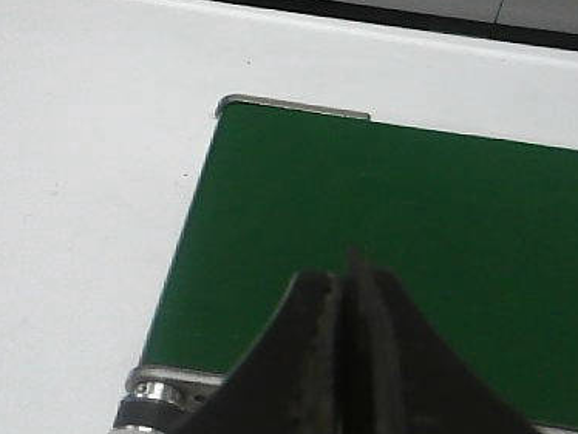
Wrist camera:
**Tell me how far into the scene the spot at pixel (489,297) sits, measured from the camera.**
33.2 centimeters.

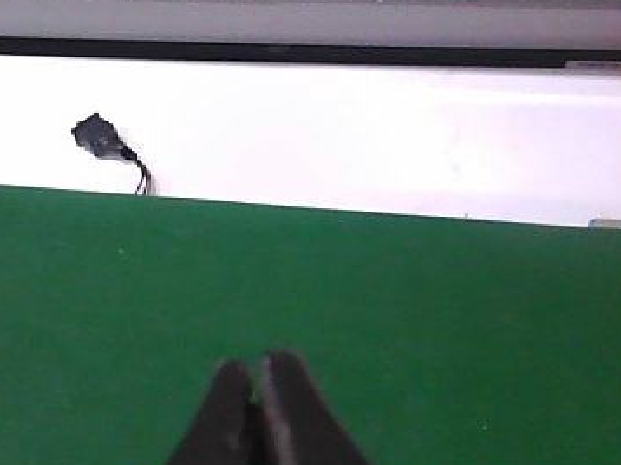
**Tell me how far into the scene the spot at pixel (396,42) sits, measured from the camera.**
53.2 centimeters.

